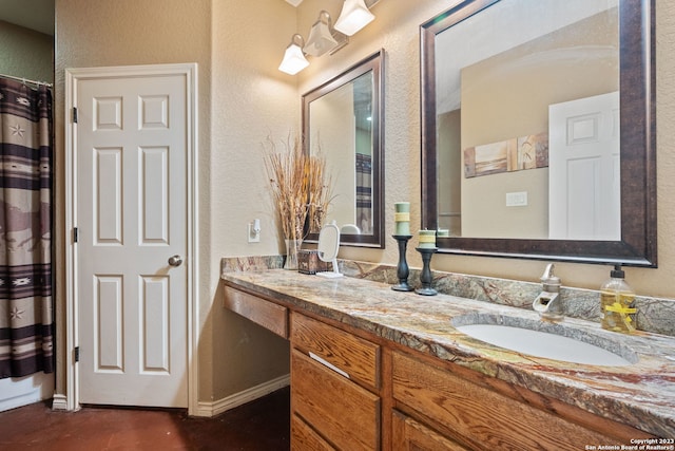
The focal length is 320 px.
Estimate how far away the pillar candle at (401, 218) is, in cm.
140.7
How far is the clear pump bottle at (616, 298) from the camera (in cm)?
84.1
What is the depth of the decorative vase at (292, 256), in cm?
205.3
